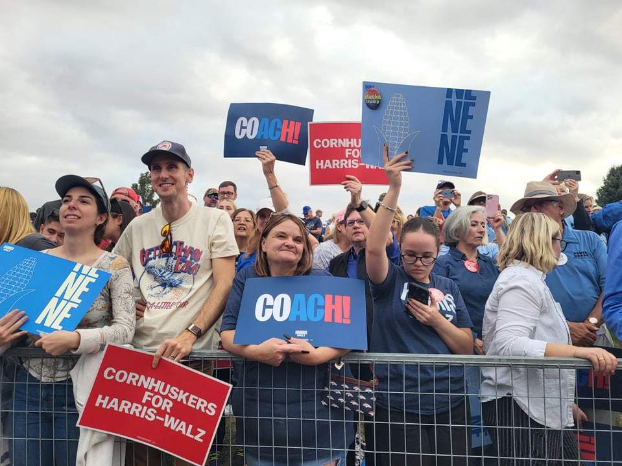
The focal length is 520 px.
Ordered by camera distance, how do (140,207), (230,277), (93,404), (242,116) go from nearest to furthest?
(93,404), (230,277), (242,116), (140,207)

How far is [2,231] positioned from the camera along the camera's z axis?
365 cm

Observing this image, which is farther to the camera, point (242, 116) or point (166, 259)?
point (242, 116)

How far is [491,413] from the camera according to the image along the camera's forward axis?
2.88 m

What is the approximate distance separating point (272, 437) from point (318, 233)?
9.95m

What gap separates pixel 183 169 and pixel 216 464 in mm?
1831

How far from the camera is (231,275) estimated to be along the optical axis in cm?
324

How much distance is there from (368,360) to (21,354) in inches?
74.6

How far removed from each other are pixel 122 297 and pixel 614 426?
9.44 ft

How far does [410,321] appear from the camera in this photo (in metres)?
3.06

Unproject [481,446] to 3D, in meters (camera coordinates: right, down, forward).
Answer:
(0.93, 1.16, 2.82)

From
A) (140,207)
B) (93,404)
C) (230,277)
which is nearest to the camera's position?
(93,404)

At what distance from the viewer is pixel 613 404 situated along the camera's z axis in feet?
9.60

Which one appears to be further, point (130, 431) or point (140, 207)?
point (140, 207)

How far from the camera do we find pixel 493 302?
10.4 feet

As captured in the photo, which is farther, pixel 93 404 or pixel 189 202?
pixel 189 202

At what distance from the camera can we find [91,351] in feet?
8.92

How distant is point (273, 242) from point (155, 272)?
816 millimetres

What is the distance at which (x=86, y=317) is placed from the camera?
2.89 metres

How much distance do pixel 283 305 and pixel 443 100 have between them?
1.88 m

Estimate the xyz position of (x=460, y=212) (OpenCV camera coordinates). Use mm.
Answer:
(1240, -173, 4294)

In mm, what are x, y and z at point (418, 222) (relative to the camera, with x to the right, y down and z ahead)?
(670, -65, 3213)

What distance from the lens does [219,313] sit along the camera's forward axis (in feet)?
10.2
